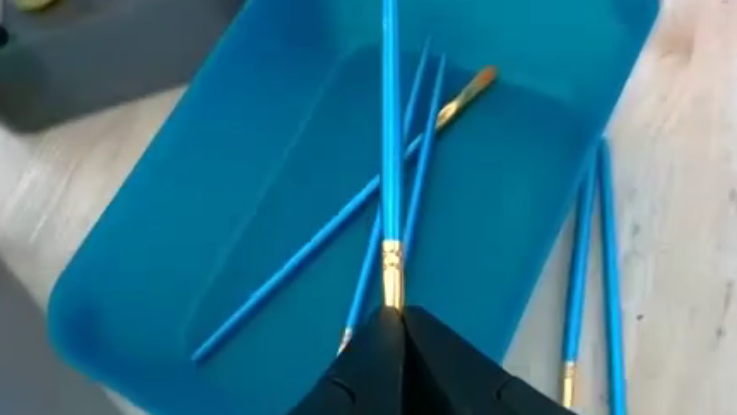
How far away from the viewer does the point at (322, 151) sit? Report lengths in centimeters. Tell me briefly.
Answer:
It's roughly 24.2 cm from the lens.
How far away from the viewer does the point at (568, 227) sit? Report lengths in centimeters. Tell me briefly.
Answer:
It's roughly 21.5 cm from the lens.
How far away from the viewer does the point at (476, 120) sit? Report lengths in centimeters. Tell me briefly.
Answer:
It's roughly 23.7 cm from the lens.
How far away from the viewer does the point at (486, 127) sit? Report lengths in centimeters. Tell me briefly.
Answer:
It's roughly 23.4 cm from the lens.
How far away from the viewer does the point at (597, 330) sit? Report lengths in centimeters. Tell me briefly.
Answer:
It's roughly 19.8 cm from the lens.
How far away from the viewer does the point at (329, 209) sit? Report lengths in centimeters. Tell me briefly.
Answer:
It's roughly 23.1 cm from the lens.
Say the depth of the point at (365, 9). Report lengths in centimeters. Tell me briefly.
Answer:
It's 24.2 cm away.
